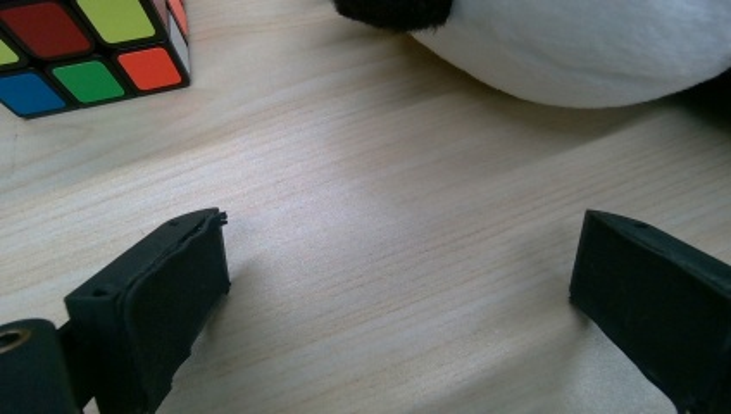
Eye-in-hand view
Taking depth into account, point (342, 221) and point (585, 363) are 70 mm apart.
Depth comparison of point (138, 185) and point (585, 363): the farther is point (138, 185).
Between point (611, 388) and point (499, 187), the one more in the foreground is point (611, 388).
Comparing point (104, 395) and point (342, 221), the smaller distance from the camera belongs to point (104, 395).
distance from point (104, 395) to point (611, 388) is roughly 103 mm
Along the camera's viewing axis, point (662, 157) is 116 mm out.
